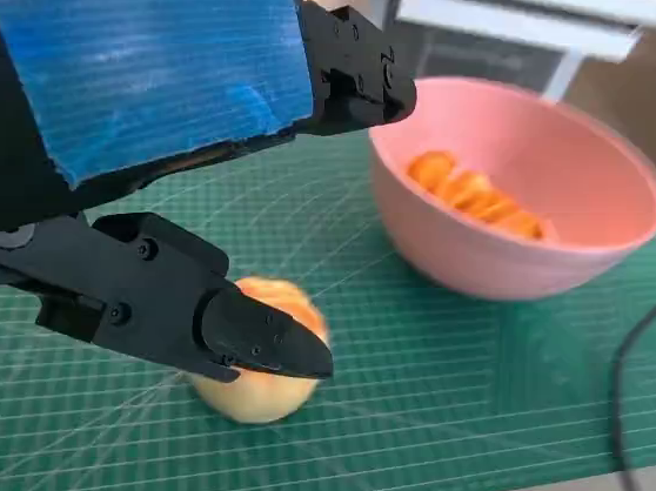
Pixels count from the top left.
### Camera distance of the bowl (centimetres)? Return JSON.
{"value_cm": 22.5}

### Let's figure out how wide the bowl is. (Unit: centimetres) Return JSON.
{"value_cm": 15.0}

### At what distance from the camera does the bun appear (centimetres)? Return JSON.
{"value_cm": 20.5}

